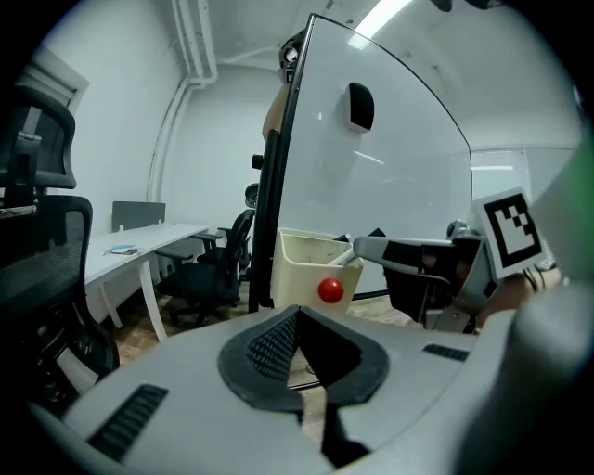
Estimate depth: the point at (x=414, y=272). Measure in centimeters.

10.1cm

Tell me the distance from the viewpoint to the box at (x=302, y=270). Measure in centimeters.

15.9cm

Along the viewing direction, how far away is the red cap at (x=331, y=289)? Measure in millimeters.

156mm

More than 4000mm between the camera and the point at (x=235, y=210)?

No

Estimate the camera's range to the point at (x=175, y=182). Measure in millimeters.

1441mm

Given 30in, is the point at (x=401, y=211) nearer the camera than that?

Yes

